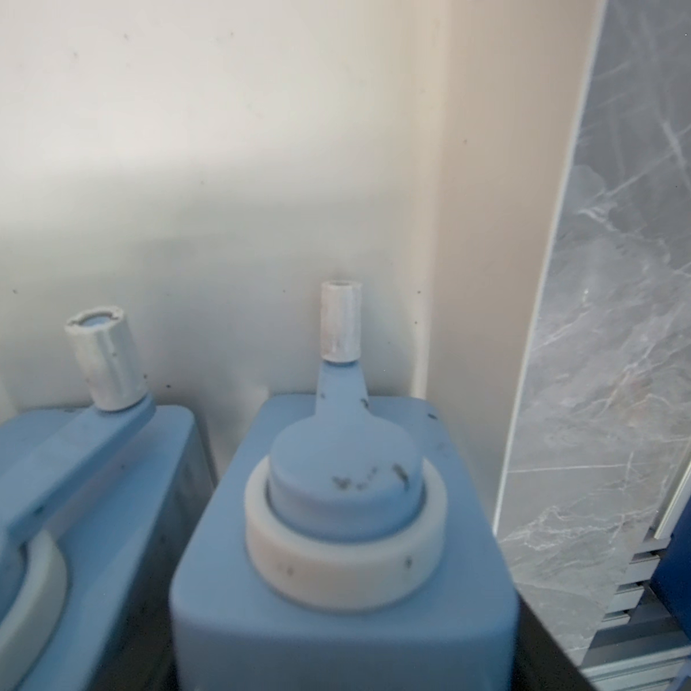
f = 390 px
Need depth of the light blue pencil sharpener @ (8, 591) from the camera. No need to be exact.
6 centimetres
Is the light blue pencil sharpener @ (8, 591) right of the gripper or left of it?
left
